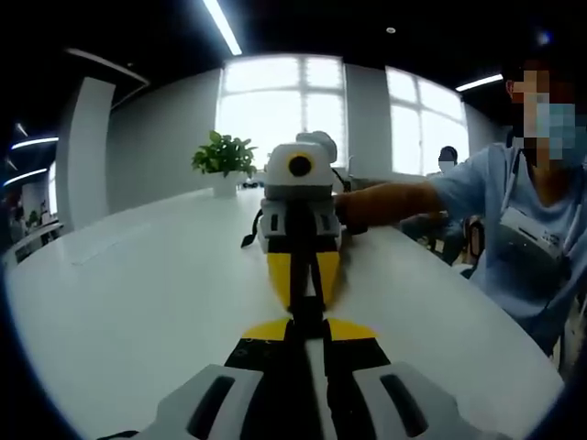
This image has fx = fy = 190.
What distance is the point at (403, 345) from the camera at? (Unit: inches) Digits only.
4.0

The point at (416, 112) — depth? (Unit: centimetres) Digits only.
215.2

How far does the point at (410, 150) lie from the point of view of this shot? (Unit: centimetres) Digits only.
233.0

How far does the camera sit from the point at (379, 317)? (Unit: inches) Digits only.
5.2

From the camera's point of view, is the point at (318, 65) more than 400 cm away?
No.

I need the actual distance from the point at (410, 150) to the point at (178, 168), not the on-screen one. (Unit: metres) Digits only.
3.329

